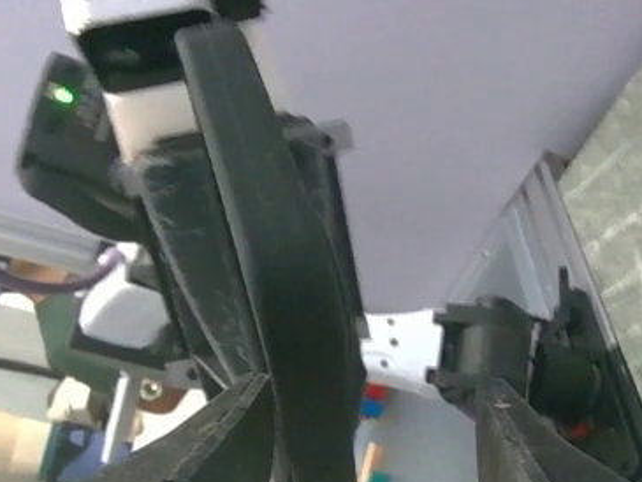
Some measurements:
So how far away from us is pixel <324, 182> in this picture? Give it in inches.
10.1 inches
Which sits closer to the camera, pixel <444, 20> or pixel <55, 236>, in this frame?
pixel <444, 20>
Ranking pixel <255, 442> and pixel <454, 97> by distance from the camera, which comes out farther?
pixel <454, 97>
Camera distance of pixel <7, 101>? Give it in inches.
30.8 inches
